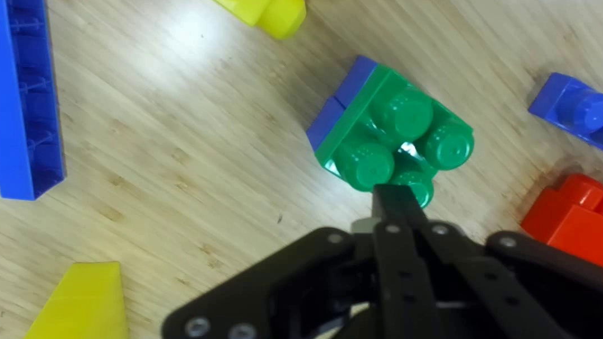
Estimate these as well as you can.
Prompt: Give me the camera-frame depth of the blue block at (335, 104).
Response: Approx. 250mm.

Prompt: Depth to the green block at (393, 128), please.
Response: Approx. 197mm.

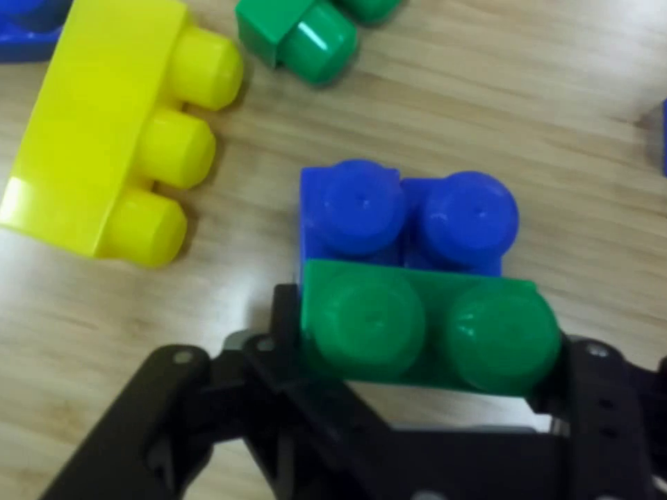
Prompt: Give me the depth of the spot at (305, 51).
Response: Approx. 176mm.

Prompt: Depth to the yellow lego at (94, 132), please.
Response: Approx. 168mm.

